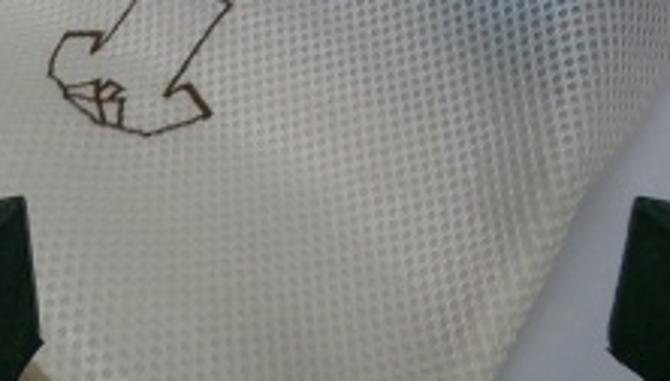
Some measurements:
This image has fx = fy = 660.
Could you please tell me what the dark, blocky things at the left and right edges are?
The gripper's fingers

between the spot at (37, 185) and the spot at (303, 7) which is further from camera
The spot at (303, 7).

depth from camera for the point seen at (354, 13)
[centimeters]
22.3 centimeters.

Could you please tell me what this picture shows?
It shows a close-up of pale mesh material with part of a dark line drawing on it, lying over a plain light surface, with dark gripper fingers at the left and right edges.

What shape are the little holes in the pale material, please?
They look like small, roughly round dots.

